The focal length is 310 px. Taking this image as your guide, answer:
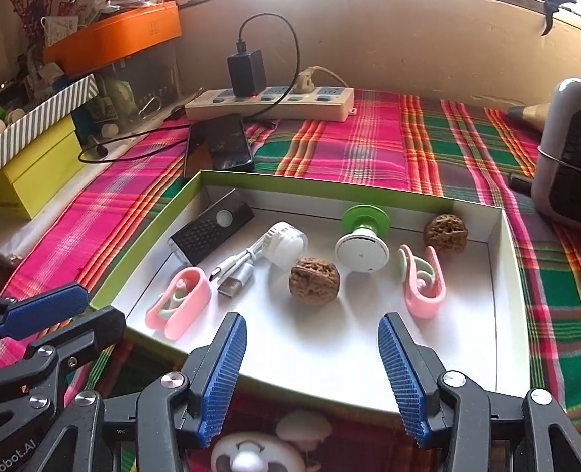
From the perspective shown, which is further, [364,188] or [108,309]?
[364,188]

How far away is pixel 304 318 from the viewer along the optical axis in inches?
7.11

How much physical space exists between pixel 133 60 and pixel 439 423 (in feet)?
1.966

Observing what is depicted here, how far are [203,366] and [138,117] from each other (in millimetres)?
545

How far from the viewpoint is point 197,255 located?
209 mm

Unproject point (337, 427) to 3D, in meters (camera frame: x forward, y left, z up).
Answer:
(0.131, -0.022, -0.095)

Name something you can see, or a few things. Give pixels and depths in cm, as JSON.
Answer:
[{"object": "white panda-faced toy", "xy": [257, 470], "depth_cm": 10.3}, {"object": "box", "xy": [508, 307], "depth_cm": 14.0}, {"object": "green-topped white knob", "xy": [362, 237], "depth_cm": 17.8}]

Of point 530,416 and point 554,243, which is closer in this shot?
point 530,416

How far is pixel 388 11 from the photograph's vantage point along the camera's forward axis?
1.283 ft

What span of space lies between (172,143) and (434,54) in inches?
17.42

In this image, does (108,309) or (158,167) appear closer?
(108,309)

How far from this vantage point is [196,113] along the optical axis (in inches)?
17.54

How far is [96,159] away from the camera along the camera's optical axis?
413mm

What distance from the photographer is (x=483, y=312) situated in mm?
162

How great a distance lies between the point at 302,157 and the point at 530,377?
11.25 inches

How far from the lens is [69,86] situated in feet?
1.073

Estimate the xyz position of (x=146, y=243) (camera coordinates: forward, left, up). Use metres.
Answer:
(0.205, 0.104, -0.005)

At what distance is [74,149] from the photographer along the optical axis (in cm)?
38.6
